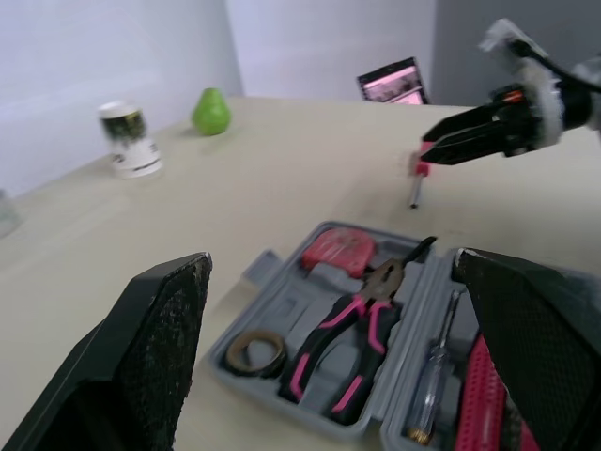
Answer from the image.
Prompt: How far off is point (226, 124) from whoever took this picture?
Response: 72.3 cm

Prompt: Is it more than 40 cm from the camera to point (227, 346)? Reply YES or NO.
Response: NO

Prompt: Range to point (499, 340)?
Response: 8.2 cm

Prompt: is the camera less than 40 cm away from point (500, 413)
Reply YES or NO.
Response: YES

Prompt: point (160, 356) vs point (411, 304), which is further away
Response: point (411, 304)

